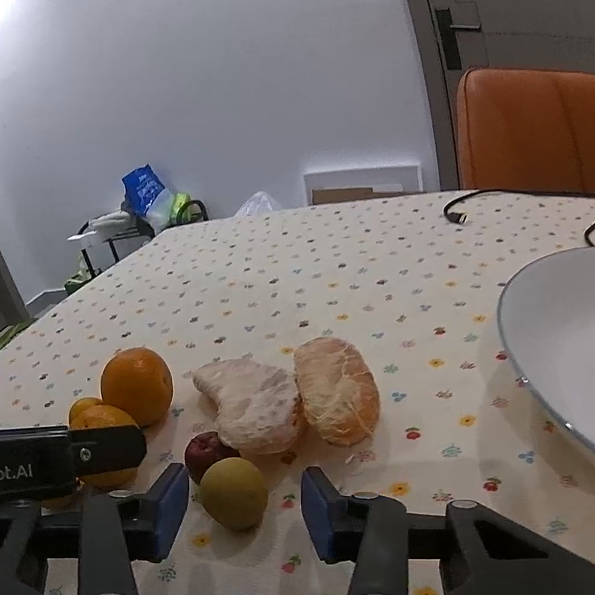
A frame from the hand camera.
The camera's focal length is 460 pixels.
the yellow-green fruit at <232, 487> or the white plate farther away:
The white plate
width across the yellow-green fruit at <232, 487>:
0.025 meters
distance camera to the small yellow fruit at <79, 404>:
0.230 meters
